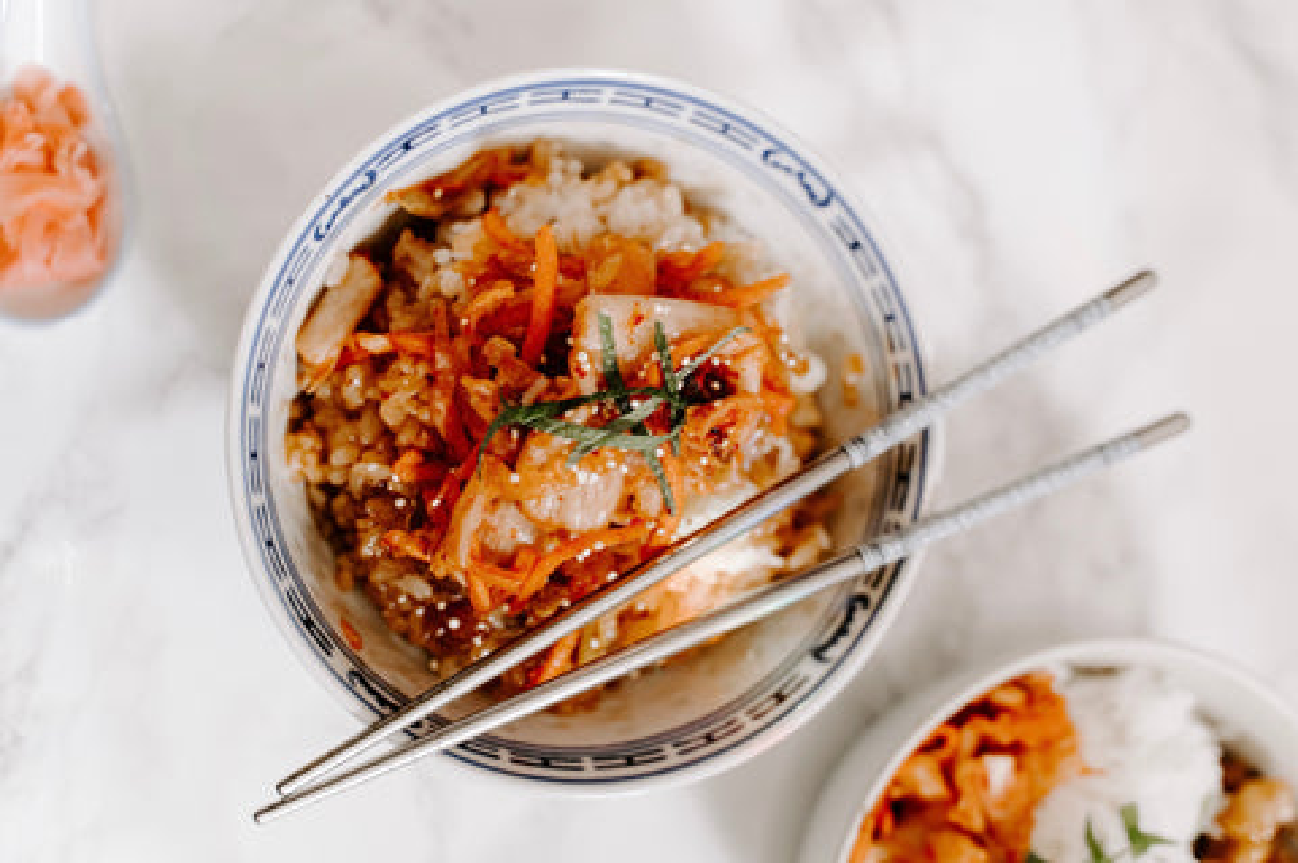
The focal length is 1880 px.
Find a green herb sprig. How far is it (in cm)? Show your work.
Location: (623, 404)
Edges: (479, 447), (747, 331)
Size in the image = √((747 − 479)² + (447 − 331)²) = 292 px
True size ≈ 6.4 cm
Distance = focal length × true size / size in the image = 1880 × 6.4 / 292 = 41.2 cm
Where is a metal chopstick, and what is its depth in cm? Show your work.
Location: (750, 610)
Edges: (263, 821), (1188, 423)
Size in the image = √((1188 − 263)² + (821 − 423)²) = 1007 px
True size ≈ 21.5 cm
Distance = focal length × true size / size in the image = 1880 × 21.5 / 1007 = 40.1 cm
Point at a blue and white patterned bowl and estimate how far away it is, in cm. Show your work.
Location: (823, 309)
Edges: (574, 785), (623, 77)
Size in the image = √((623 − 574)² + (785 − 77)²) = 710 px
True size ≈ 16.3 cm
Distance = focal length × true size / size in the image = 1880 × 16.3 / 710 = 43.2 cm
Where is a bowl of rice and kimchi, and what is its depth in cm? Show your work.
Location: (571, 412)
Edges: (452, 753), (696, 93)
Size in the image = √((696 − 452)² + (753 − 93)²) = 704 px
True size ≈ 16.1 cm
Distance = focal length × true size / size in the image = 1880 × 16.1 / 704 = 43.0 cm
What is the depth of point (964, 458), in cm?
50.6
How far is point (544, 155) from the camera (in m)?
0.445
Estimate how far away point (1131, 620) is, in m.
0.518
